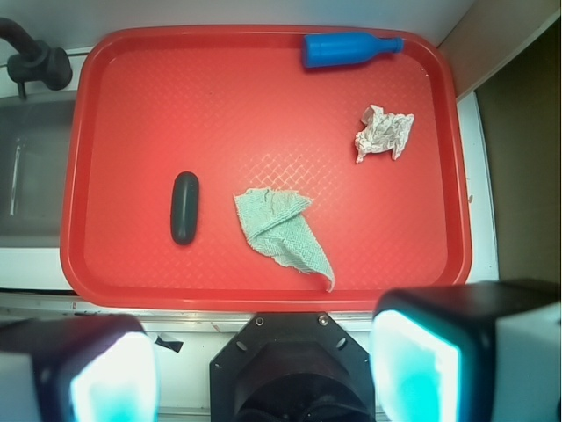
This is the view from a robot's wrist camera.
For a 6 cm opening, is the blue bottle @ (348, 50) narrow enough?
yes

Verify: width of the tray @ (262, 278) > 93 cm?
no

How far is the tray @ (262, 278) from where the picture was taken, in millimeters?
Estimated at 293 mm.

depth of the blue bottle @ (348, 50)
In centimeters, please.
Roughly 30.1 cm from the viewpoint.

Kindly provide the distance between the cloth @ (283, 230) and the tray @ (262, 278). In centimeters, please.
Straight line: 5.3 cm.

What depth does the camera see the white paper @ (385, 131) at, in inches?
11.2 in, roughly.

